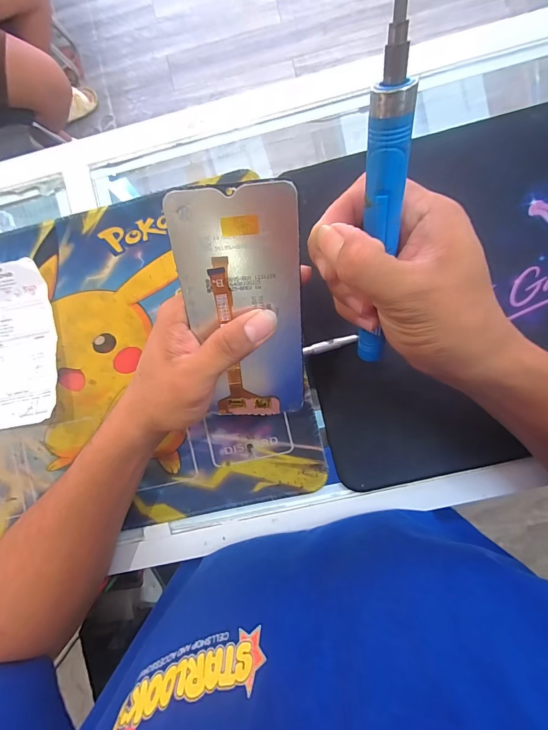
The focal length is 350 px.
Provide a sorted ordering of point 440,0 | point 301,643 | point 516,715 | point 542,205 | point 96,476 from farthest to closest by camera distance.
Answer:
point 440,0
point 542,205
point 96,476
point 301,643
point 516,715

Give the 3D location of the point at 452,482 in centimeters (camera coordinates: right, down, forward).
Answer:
(15.9, 10.5, 31.6)

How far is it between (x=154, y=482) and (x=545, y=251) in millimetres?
406

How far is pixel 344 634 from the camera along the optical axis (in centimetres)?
18.0

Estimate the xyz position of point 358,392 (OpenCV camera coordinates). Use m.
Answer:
(0.075, 0.025, 0.316)

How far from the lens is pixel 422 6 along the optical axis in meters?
1.435

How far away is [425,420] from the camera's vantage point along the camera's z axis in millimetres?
312

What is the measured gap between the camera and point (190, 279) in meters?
0.204

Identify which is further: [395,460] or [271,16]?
[271,16]

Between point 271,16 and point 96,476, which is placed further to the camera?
point 271,16

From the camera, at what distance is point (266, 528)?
0.320 meters

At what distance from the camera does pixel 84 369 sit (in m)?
0.320

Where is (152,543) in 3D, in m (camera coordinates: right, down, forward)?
(-0.114, 0.167, 0.321)

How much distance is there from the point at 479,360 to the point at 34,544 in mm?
325

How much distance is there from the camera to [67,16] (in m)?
1.389

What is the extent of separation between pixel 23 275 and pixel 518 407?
401mm

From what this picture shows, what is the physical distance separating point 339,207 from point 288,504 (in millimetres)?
251

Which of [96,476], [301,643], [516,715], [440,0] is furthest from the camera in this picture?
[440,0]

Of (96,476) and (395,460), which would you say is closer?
(96,476)

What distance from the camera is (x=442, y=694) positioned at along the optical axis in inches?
5.90

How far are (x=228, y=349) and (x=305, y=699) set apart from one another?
0.565ft

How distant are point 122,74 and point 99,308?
5.543 ft

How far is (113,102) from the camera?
146.1cm
